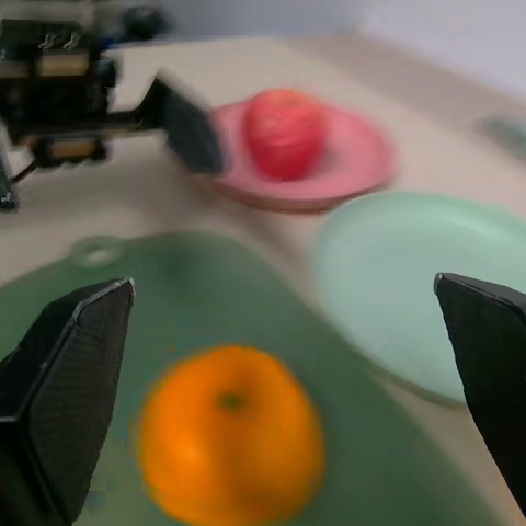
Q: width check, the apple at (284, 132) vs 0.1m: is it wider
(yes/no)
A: No.
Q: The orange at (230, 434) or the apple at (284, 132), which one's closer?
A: Should be the orange.
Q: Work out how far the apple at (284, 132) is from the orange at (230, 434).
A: Somewhere around 270mm.
